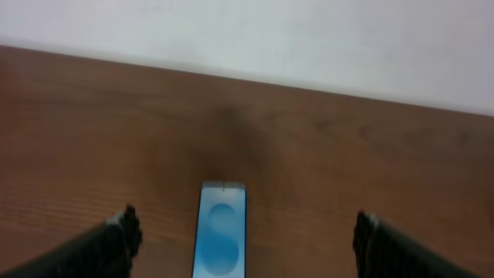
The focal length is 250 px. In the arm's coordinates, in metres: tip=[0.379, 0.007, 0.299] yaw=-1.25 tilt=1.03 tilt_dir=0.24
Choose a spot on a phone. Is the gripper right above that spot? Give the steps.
Phone: at (220, 238)
Where the gripper would land: below the picture
Error right in the picture ≈ 0.001 m
Error up in the picture ≈ 0.054 m
Picture right, in the arm's axes = (cos(yaw), sin(yaw)) = (cos(-1.25), sin(-1.25)) = (0.315, -0.949)
Picture up, in the arm's axes = (-sin(yaw), cos(yaw)) = (0.949, 0.315)
Move = error right * picture right + error up * picture up = 0.001 * (0.315, -0.949) + 0.054 * (0.949, 0.315) = (0.052, 0.016) m
Goal = tip + move = (0.379, 0.007) + (0.052, 0.016) = (0.431, 0.023) m
Length of the move = sqrt(0.052^2 + 0.016^2) = 0.054 m
Lined up (within 0.02 m)? 0.054 >= 0.02, so no
